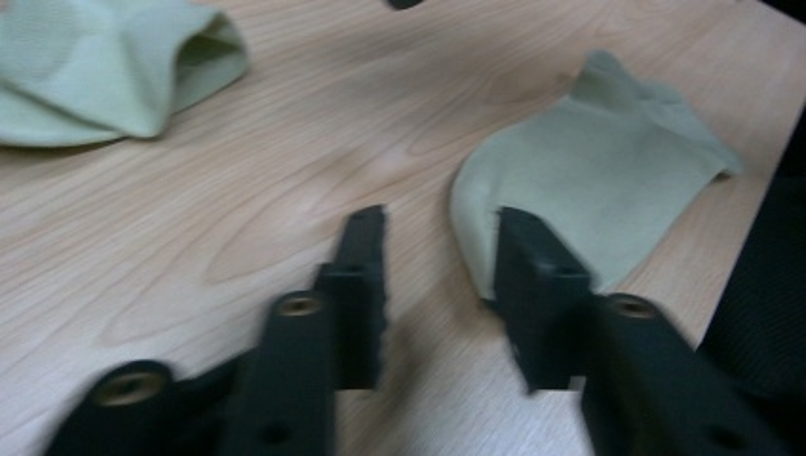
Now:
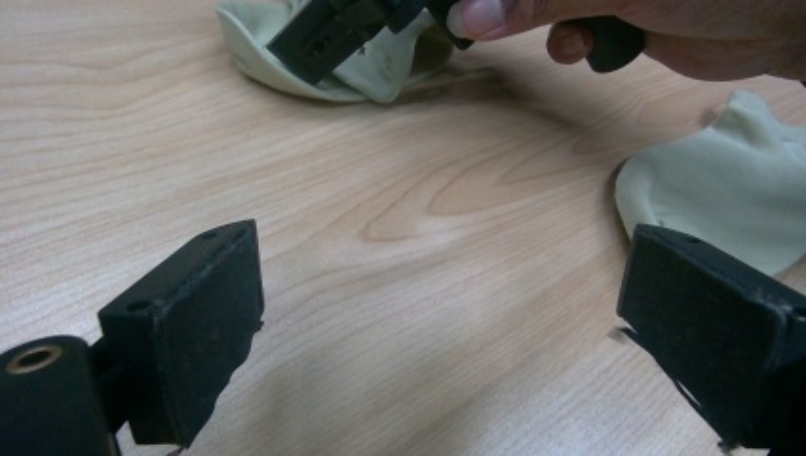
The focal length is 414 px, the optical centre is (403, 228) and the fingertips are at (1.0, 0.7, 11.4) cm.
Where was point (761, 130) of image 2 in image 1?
[615, 91]
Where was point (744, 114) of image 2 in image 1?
[597, 77]
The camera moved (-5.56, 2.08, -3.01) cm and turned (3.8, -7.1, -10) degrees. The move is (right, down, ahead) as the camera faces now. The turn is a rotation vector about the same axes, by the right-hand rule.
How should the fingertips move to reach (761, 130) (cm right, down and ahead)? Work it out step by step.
Match in image 1: (615, 91)
Lens distortion: small
Without the rotation = (615, 91) rotated by (-3.8, 7.1, 10) degrees = (700, 157)
Disparity in x = 700 − 761 = -61 px
Pixels from centre = 700 − 403 = 297 px
Depth = (focal length × move right − pixels from centre × move ahead) / disparity = (414 × (-5.56) − 297 × (-3.01)) / (-61) = (-2301.84 − (-893.97)) / (-61) = -1407.87 / (-61) = 23.1 cm
Right of the camera ≈ 20.2 cm
Down from the camera ≈ -5.6 cm
From the fingertips = (right, down, depth) − fingertips = (20.2, -5.6, 23.1) − (1.0, 0.7, 11.4) = (19.2, -6.3, 11.7) cm
Between the fingers? no
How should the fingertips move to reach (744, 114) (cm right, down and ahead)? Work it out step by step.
Match in image 1: (597, 77)
Lens distortion: small
Without the rotation = (597, 77) rotated by (-3.8, 7.1, 10) degrees = (682, 140)
Disparity in x = 682 − 744 = -62 px
Pixels from centre = 682 − 403 = 279 px
Depth = (focal length × move right − pixels from centre × move ahead) / disparity = (414 × (-5.56) − 279 × (-3.01)) / (-62) = (-2301.84 − (-839.79)) / (-62) = -1462.05 / (-62) = 23.6 cm
Right of the camera ≈ 19.7 cm
Down from the camera ≈ -6.5 cm
From the fingertips = (right, down, depth) − fingertips = (19.7, -6.5, 23.6) − (1.0, 0.7, 11.4) = (18.7, -7.2, 12.2) cm
Between the fingers? no
